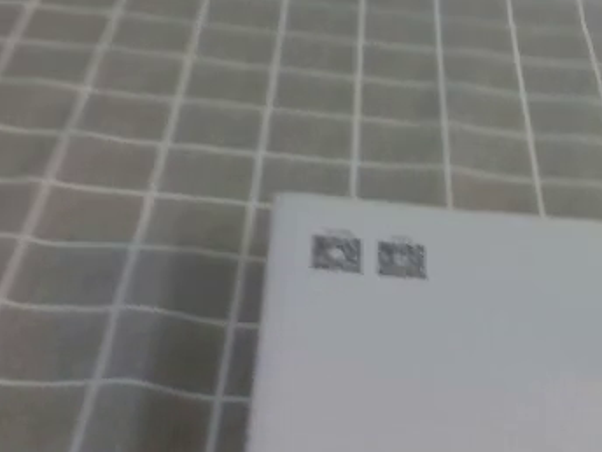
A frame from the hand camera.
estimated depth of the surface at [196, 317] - 45.8 cm.
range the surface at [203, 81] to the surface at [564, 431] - 31.1 cm.
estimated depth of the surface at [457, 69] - 61.9 cm.
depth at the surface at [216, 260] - 48.5 cm.
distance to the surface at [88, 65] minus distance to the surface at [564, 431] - 23.4 cm.
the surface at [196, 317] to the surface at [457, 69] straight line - 24.9 cm.
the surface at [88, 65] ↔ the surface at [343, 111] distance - 14.3 cm.
